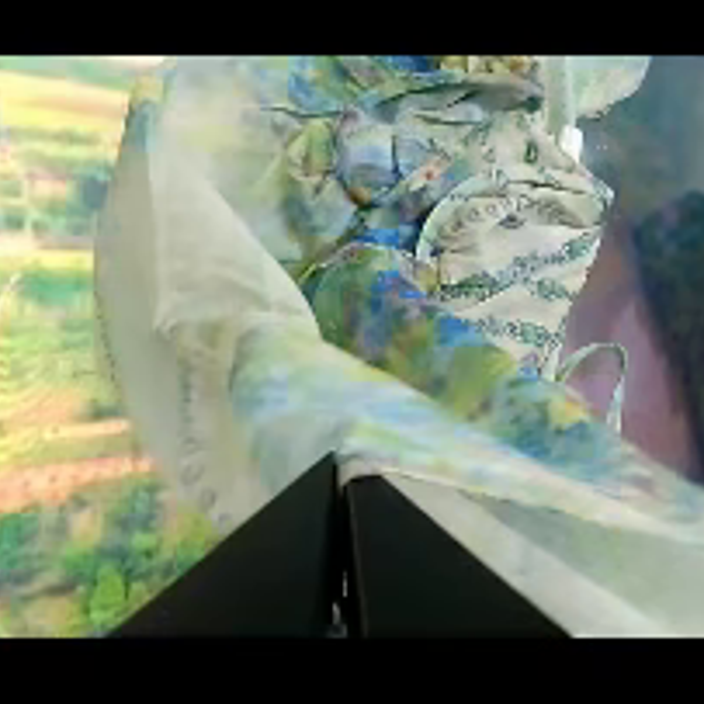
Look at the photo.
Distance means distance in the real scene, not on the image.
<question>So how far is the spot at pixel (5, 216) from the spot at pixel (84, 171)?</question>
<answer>1.4 inches.</answer>
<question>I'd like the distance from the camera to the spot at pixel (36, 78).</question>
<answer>11.6 inches.</answer>
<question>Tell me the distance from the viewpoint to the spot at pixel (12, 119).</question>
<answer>11.4 inches.</answer>
